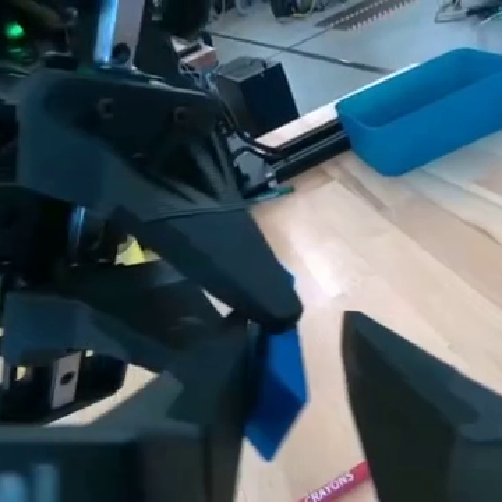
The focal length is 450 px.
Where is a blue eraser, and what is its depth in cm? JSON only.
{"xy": [280, 402], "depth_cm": 9.7}
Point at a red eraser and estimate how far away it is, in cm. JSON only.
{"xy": [349, 478], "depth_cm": 26.7}
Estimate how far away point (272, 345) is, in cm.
10.2
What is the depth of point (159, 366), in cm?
12.7
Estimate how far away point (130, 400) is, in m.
0.062
